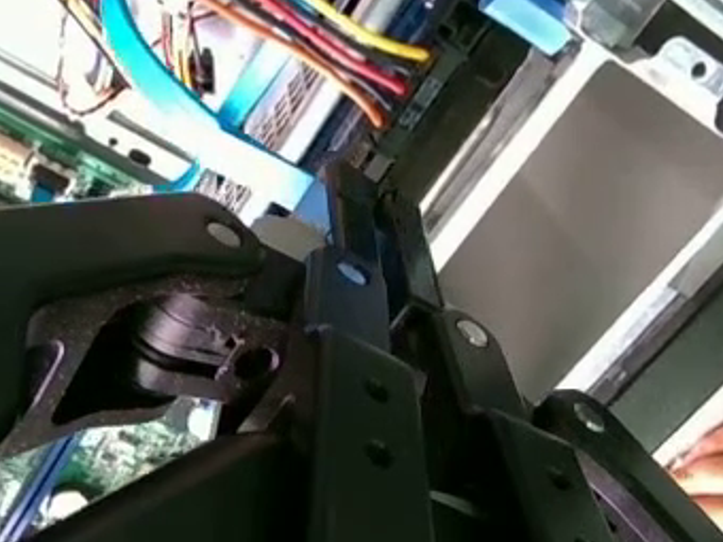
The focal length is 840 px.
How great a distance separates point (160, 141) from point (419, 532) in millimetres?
266

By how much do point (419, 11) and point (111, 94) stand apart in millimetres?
163

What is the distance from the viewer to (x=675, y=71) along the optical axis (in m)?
0.17

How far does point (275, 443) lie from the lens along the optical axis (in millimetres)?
90

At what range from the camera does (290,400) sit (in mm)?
96

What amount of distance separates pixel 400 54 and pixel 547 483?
3.66 inches

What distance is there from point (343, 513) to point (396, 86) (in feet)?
0.34

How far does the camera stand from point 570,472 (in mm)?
98

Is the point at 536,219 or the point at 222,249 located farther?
the point at 536,219

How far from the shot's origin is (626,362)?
187mm

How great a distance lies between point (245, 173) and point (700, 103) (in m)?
0.09

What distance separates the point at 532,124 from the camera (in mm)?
175

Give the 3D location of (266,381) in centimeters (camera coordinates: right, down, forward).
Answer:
(-1.3, 1.5, 11.6)

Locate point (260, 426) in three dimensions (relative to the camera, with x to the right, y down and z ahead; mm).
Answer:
(-12, 19, 100)

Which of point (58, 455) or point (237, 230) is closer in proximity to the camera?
point (237, 230)

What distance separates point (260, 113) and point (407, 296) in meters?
0.11

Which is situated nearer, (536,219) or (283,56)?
(283,56)

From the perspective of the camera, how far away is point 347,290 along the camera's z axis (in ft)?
0.38

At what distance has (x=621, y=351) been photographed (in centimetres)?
18.8

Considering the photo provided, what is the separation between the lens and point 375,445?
3.39 inches

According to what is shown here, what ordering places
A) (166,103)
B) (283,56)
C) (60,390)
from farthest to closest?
(283,56)
(166,103)
(60,390)

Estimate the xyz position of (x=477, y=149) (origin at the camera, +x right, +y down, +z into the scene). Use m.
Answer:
(0.024, -0.026, 0.181)

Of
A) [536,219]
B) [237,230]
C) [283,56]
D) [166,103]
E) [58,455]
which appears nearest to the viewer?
[237,230]
